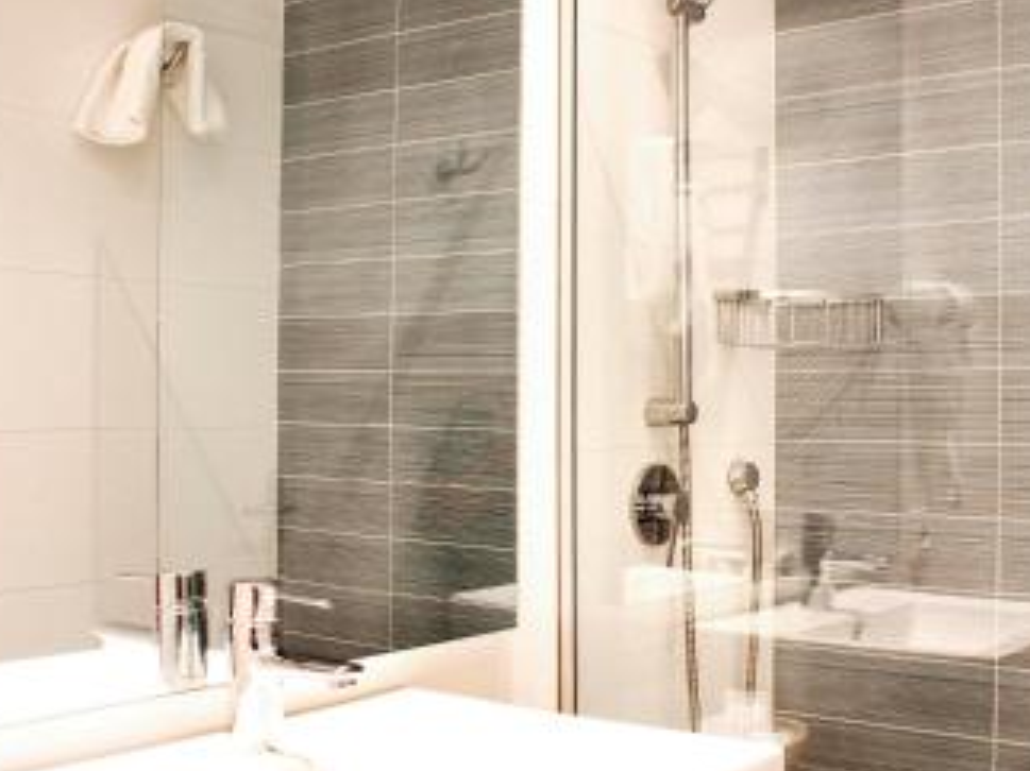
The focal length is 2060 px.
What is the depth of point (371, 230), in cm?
282.4
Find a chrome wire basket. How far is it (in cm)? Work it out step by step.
Location: (798, 320)
Opposite edges: (715, 313), (884, 323)
Span in pixels = sqrt((884 - 715)**2 + (323 - 313)**2) = 169 px
True span ~ 23.0 cm
Depth = focal length * true span / span in pixels = 2060 * 23.0 / 169 = 280.4 cm
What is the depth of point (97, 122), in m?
2.400
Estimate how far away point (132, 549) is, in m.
2.456
